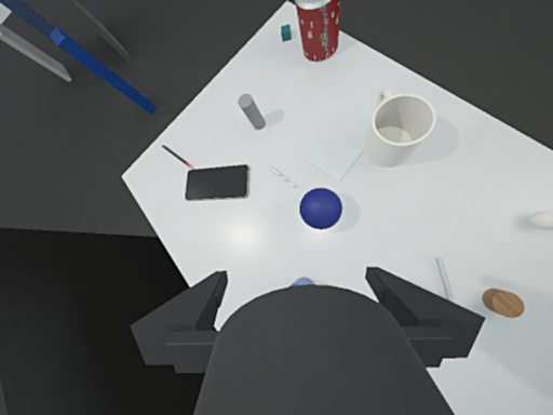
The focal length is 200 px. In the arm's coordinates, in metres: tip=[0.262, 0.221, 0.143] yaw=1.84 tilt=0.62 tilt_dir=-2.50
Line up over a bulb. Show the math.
Bulb: pixel (541, 219)
Where the gripper would land if lowered vertically: (320, 257)
Error right in the picture ≈ 0.294 m
Error up in the picture ≈ 0.044 m
Picture right, in the arm's axes = (cos(yaw), sin(yaw)) = (cos(1.84), sin(1.84)) = (-0.266, 0.964)
Picture up, in the arm's axes = (-sin(yaw), cos(yaw)) = (-0.964, -0.266)
Move = error right × picture right + error up × picture up = 0.294 × (-0.266, 0.964) + 0.044 × (-0.964, -0.266) = (-0.121, 0.272) m
Target = tip + move = (0.262, 0.221) + (-0.121, 0.272) = (0.141, 0.493) m
Distance to move = √((-0.121)² + 0.272²) = 0.298 m
Lined up before the move (within 0.02 m)? 0.298 ≥ 0.02, so no
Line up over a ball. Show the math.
Ball: pixel (321, 209)
Where the gripper would land if lowered vertically: (320, 257)
Error right in the picture ≈ 0.011 m
Error up in the picture ≈ 0.073 m
Picture right, in the arm's axes = (cos(yaw), sin(yaw)) = (cos(1.84), sin(1.84)) = (-0.266, 0.964)
Picture up, in the arm's axes = (-sin(yaw), cos(yaw)) = (-0.964, -0.266)
Move = error right × picture right + error up × picture up = 0.011 × (-0.266, 0.964) + 0.073 × (-0.964, -0.266) = (-0.073, -0.009) m
Target = tip + move = (0.262, 0.221) + (-0.073, -0.009) = (0.189, 0.212) m
Distance to move = √((-0.073)² + (-0.009)²) = 0.074 m
Lined up before the move (within 0.02 m)? 0.074 ≥ 0.02, so no
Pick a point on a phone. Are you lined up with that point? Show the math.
Phone: pixel (218, 183)
Where the gripper would land if lowered vertically: (320, 257)
Error right in the picture ≈ -0.201 m
Error up in the picture ≈ 0.157 m
Picture right, in the arm's axes = (cos(yaw), sin(yaw)) = (cos(1.84), sin(1.84)) = (-0.266, 0.964)
Picture up, in the arm's axes = (-sin(yaw), cos(yaw)) = (-0.964, -0.266)
Move = error right × picture right + error up × picture up = -0.201 × (-0.266, 0.964) + 0.157 × (-0.964, -0.266) = (-0.098, -0.236) m
Target = tip + move = (0.262, 0.221) + (-0.098, -0.236) = (0.164, -0.015) m
Distance to move = √((-0.098)² + (-0.236)²) = 0.256 m
Lined up (within 0.02 m)? 0.256 ≥ 0.02, so no
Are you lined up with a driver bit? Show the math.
Driver bit: pixel (444, 279)
Where the gripper would land if lowered vertically: (320, 257)
Error right in the picture ≈ 0.177 m
Error up in the picture ≈ -0.034 m
Picture right, in the arm's axes = (cos(yaw), sin(yaw)) = (cos(1.84), sin(1.84)) = (-0.266, 0.964)
Picture up, in the arm's axes = (-sin(yaw), cos(yaw)) = (-0.964, -0.266)
Move = error right × picture right + error up × picture up = 0.177 × (-0.266, 0.964) + (-0.034) × (-0.964, -0.266) = (-0.014, 0.180) m
Target = tip + move = (0.262, 0.221) + (-0.014, 0.180) = (0.248, 0.401) m
Distance to move = √((-0.014)² + 0.180²) = 0.181 m
Lined up (within 0.02 m)? 0.181 ≥ 0.02, so no
